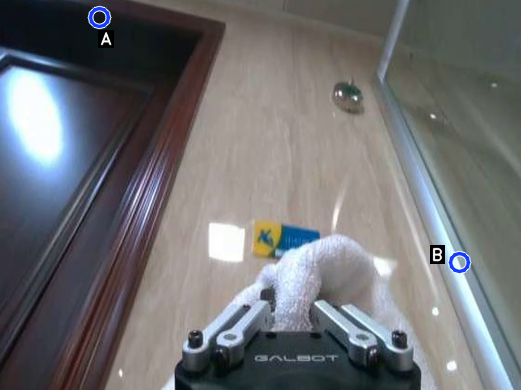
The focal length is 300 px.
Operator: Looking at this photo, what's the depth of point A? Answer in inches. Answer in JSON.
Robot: {"result_in": 38.4}
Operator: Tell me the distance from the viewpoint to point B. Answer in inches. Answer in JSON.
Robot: {"result_in": 20.1}
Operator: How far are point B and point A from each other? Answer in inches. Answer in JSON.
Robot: {"result_in": 43.3}
